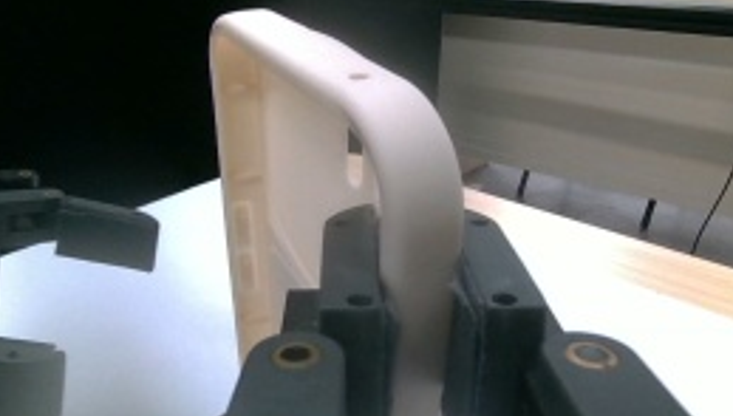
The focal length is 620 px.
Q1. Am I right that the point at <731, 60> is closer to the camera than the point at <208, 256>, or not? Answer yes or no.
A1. no

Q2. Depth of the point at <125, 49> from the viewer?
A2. 4.3 feet

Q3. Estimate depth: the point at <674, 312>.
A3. 1.2 feet

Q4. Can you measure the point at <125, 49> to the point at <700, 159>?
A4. 4.2 feet

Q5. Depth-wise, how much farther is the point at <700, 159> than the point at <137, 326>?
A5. 3.3 feet

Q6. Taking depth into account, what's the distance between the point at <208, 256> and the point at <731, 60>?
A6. 4.1 feet

